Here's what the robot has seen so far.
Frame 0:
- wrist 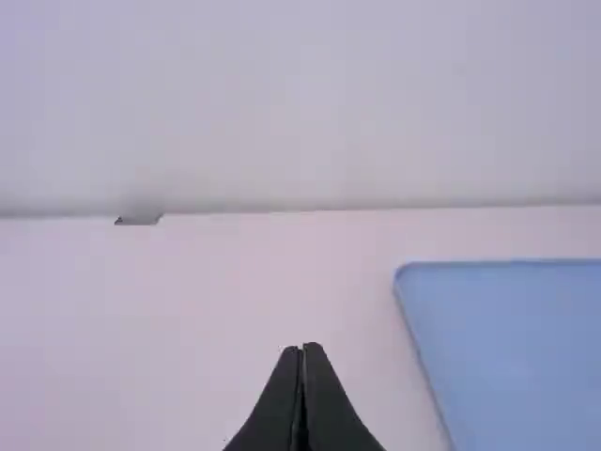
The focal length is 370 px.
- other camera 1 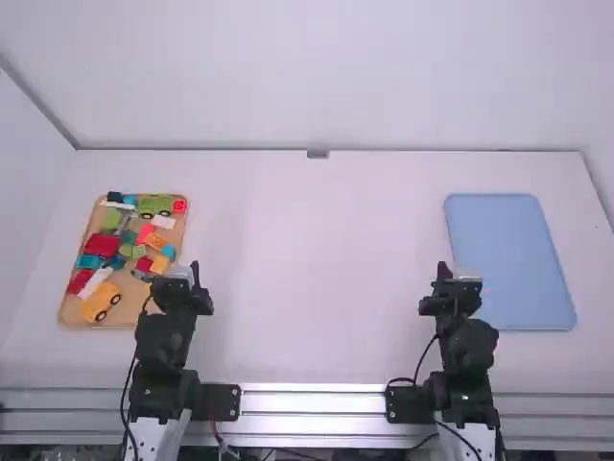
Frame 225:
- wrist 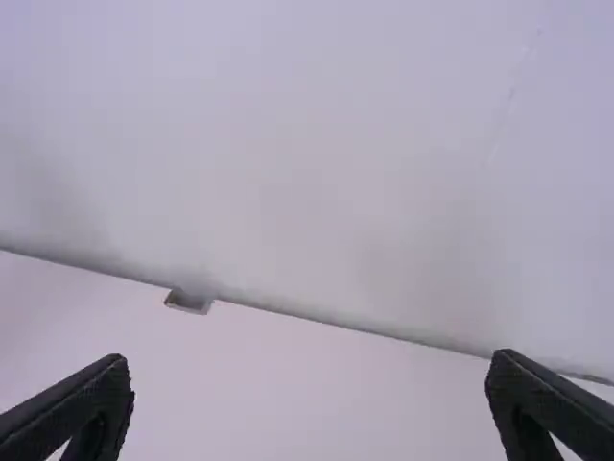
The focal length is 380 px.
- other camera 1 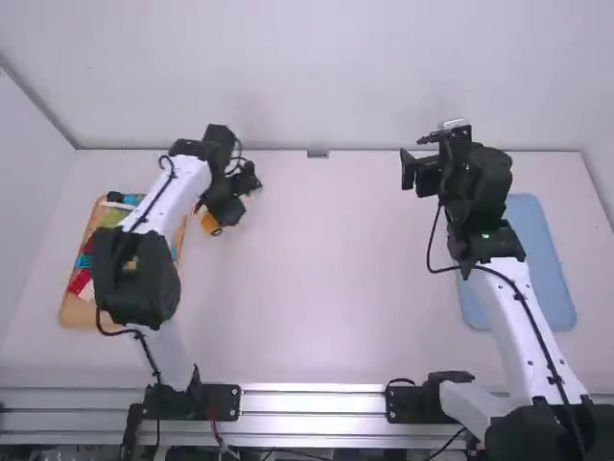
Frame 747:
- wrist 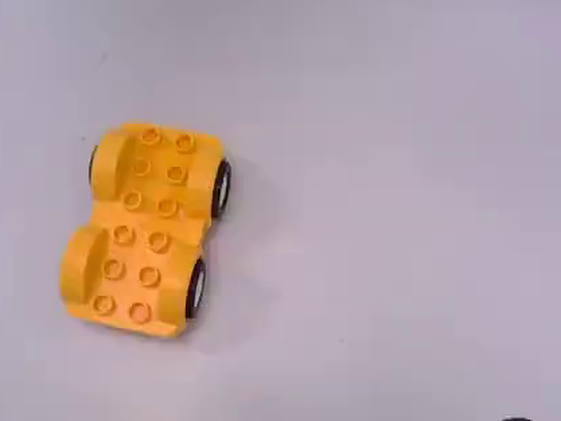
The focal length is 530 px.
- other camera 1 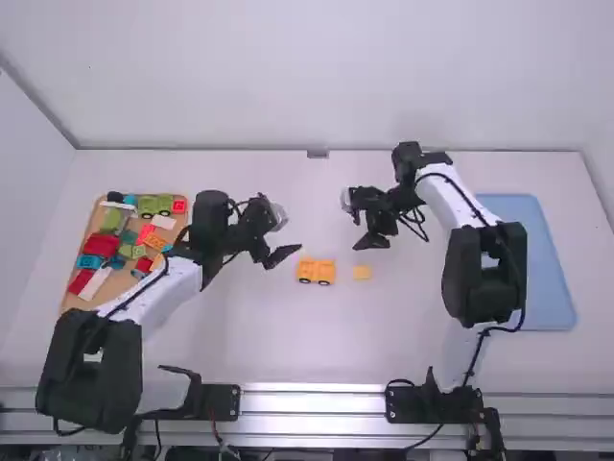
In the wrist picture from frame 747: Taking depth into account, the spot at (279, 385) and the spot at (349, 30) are seven inches apart.
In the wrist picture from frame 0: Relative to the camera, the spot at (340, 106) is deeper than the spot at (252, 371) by eight inches.
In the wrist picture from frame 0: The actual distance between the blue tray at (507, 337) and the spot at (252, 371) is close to ten inches.
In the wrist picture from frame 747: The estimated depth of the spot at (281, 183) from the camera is ten inches.
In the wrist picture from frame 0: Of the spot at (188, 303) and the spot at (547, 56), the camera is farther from the spot at (547, 56).
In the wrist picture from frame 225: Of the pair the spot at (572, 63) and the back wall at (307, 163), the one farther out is the back wall at (307, 163).
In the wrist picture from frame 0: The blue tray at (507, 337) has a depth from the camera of fourteen inches.
